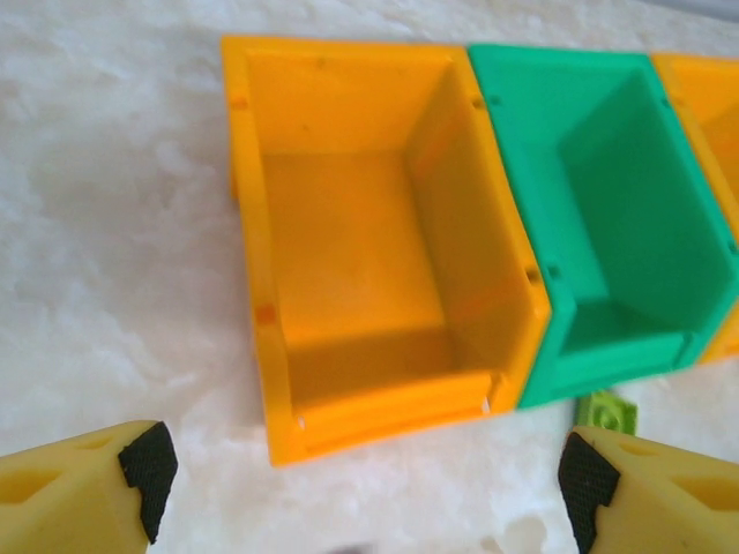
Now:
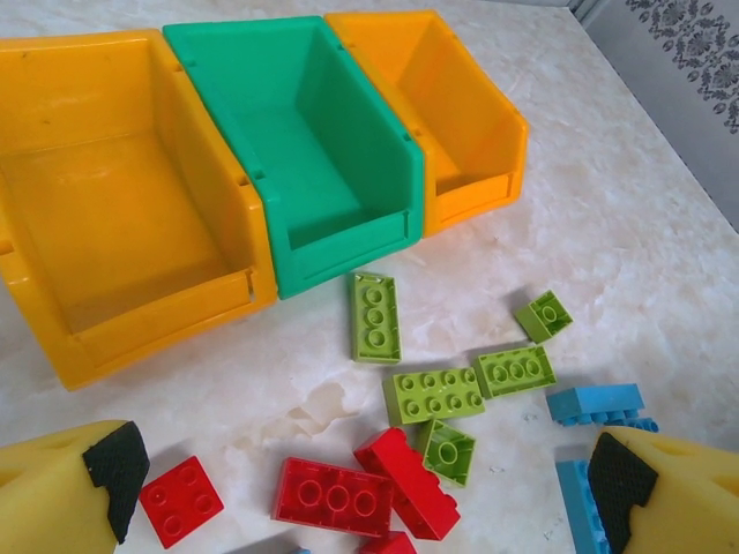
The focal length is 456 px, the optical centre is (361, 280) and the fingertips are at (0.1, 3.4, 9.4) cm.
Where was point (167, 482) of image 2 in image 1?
out of view
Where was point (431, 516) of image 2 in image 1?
out of view
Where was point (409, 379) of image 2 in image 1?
out of view
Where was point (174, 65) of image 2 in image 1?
[475, 97]
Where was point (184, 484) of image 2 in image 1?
out of view
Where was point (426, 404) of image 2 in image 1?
out of view
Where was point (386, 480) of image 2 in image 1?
out of view
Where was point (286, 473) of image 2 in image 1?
out of view
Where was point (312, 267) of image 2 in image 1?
[563, 380]
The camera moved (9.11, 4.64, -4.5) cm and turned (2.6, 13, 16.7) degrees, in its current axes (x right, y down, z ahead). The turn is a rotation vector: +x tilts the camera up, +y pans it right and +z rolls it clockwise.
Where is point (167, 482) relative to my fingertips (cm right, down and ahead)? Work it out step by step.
Same point in image 1: out of view, so can't triangulate
Depth ≈ 22.7 cm
Right of the camera ≈ -9.8 cm
Down from the camera ≈ 10.2 cm
From the fingertips = (right, down, depth) − fingertips = (-9.8, 10.2, 22.7) − (0.1, 3.4, 9.4) = (-9.9, 6.8, 13.3) cm
Between the fingers? no
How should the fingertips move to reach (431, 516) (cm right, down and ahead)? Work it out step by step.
Same point in image 1: out of view, so can't triangulate
Depth ≈ 25.3 cm
Right of the camera = (x − centre x) × depth ÷ focal length = (431 − 361) × 25.3 ÷ 456 = 3.9 cm
Down from the camera = (y − centre y) × depth ÷ focal length = (516 − 280) × 25.3 ÷ 456 = 13.1 cm
From the fingertips = (right, down, depth) − fingertips = (3.9, 13.1, 25.3) − (0.1, 3.4, 9.4) = (3.8, 9.7, 15.9) cm
Between the fingers? no
